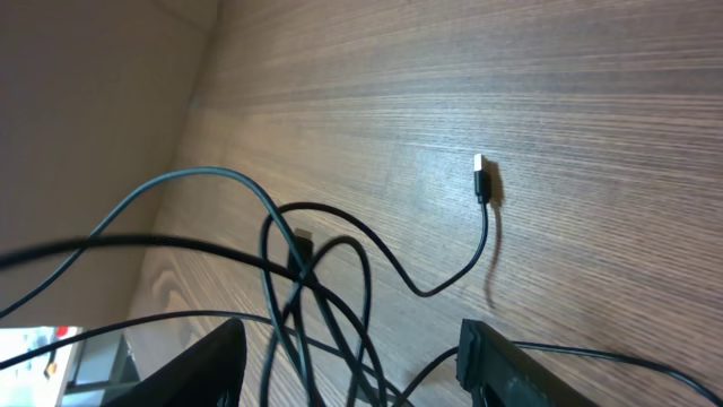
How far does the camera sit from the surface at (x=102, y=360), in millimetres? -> approximately 2104 mm
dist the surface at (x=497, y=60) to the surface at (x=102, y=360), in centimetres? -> approximately 263.0 cm
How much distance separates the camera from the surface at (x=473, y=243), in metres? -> approximately 0.257 m
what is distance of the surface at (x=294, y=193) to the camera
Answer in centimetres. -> approximately 42.8 cm
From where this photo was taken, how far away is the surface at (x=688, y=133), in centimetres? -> approximately 18.5 cm
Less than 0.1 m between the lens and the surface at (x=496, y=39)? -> no
